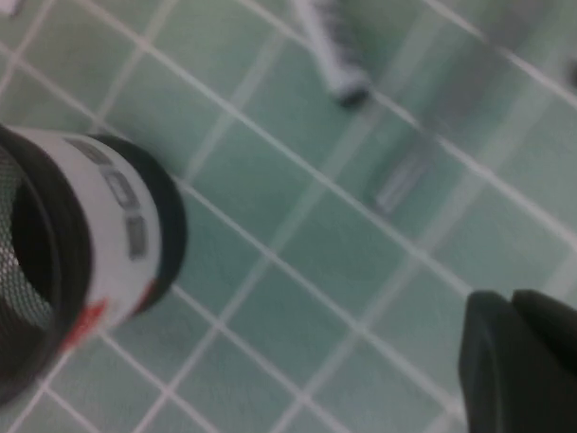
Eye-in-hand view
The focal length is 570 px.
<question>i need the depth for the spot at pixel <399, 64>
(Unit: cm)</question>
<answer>23.4 centimetres</answer>
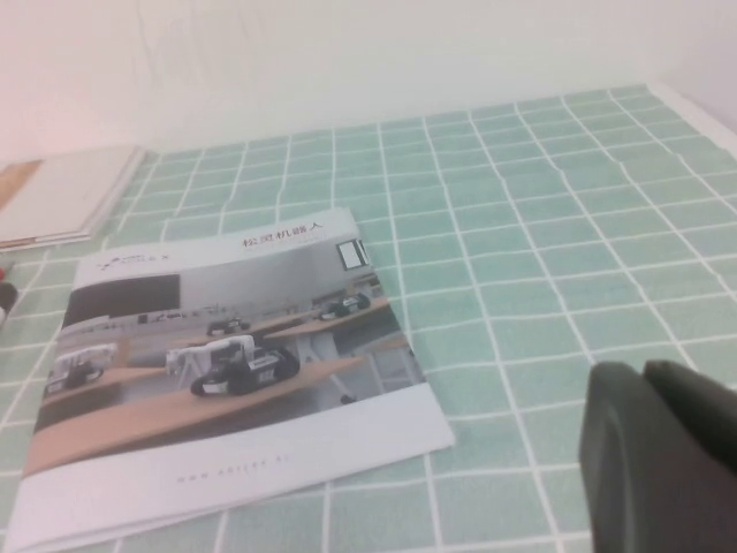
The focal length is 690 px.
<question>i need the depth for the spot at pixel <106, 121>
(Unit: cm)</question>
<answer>75.2 centimetres</answer>
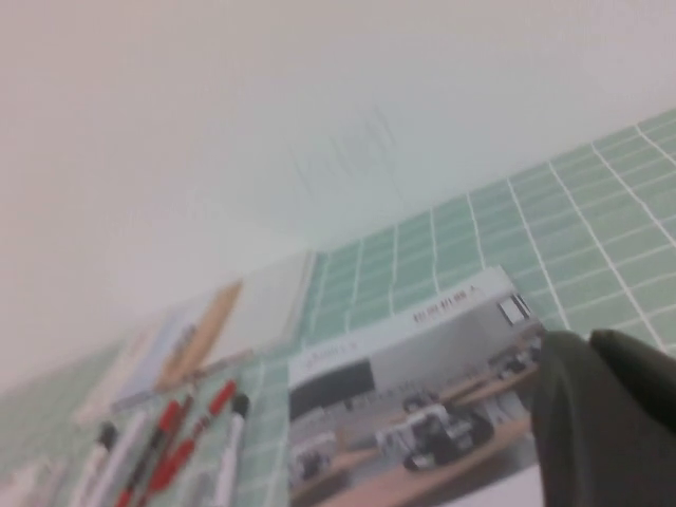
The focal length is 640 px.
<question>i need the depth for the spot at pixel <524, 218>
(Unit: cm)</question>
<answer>63.8 centimetres</answer>
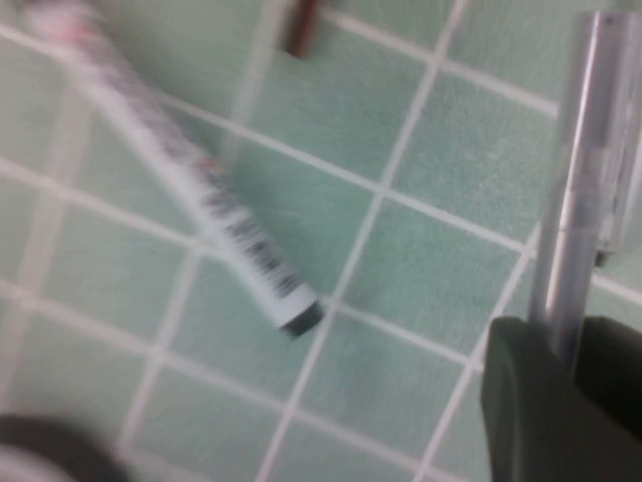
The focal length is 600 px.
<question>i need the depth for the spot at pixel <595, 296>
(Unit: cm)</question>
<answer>19.3 centimetres</answer>
